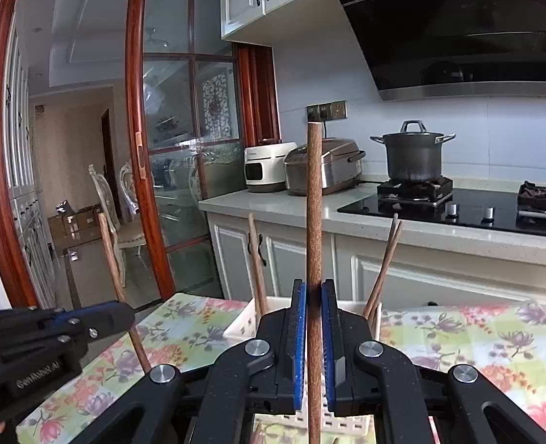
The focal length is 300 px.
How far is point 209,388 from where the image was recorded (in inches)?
2.54

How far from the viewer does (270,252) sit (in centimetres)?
114.2

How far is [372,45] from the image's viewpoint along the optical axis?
3.111 feet

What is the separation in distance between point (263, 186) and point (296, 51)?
79.4cm

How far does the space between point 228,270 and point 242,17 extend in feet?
4.034

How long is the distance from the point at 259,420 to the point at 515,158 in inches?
45.64

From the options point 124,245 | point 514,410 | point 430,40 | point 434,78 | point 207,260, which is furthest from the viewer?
point 124,245

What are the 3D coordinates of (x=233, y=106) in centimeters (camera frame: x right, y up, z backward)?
(-24.5, 67.5, -168.5)

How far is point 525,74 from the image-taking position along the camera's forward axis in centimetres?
63.8

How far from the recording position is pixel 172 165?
1.482 meters

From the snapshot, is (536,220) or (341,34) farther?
(341,34)

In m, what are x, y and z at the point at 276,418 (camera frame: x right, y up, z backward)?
(-0.004, -0.235, -0.308)

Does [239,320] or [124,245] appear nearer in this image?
[239,320]

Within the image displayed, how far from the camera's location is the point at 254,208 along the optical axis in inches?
44.86

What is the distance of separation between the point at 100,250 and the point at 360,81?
396.0 cm

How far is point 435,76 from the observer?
888 millimetres

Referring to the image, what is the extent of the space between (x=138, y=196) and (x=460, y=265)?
1.332m

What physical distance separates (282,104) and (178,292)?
1218 millimetres

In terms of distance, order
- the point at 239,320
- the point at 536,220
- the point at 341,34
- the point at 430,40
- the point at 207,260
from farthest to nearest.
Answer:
the point at 207,260 → the point at 341,34 → the point at 430,40 → the point at 536,220 → the point at 239,320

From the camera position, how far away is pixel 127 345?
504 millimetres

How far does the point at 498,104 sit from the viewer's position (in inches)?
32.57

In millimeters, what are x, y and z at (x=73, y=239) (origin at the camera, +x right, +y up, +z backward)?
(-3376, -308, -4271)
